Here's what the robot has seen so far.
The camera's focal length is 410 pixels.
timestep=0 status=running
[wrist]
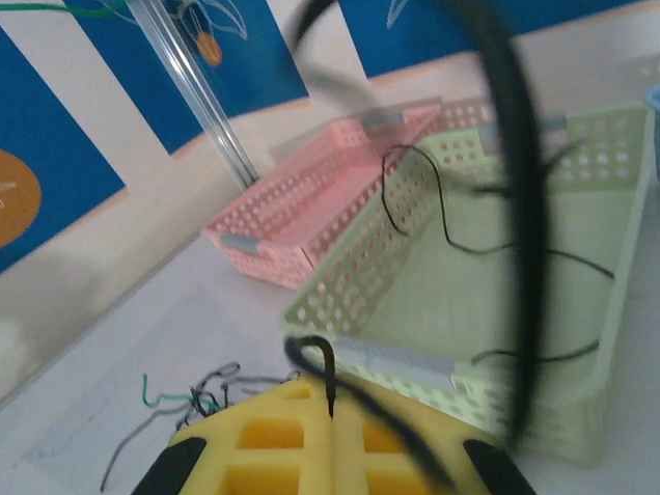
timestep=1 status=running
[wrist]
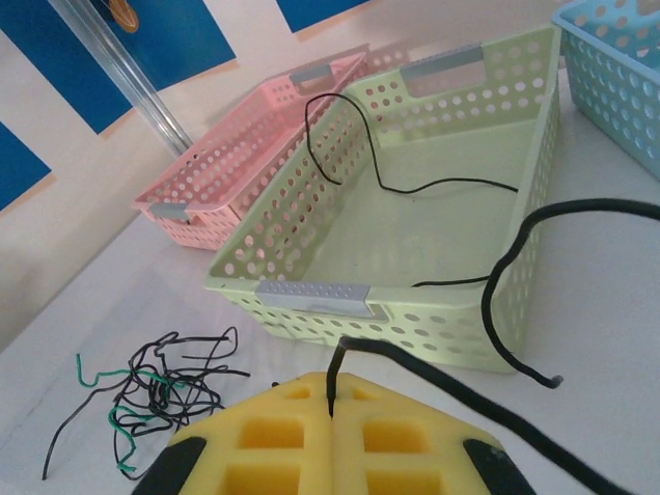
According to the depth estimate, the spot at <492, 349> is 0.208 metres from the camera.
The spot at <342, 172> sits 0.426 metres from the camera.
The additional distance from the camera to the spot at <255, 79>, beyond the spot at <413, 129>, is 0.232 metres.
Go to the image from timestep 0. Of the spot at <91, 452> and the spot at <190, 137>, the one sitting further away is the spot at <190, 137>.
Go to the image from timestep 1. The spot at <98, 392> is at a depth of 0.393 metres.
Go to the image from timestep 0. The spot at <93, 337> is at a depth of 0.604 metres.
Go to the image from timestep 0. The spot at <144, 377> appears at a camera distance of 0.466 metres.
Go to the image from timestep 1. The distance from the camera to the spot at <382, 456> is 0.060 metres.
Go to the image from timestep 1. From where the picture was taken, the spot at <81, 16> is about 0.710 metres away.
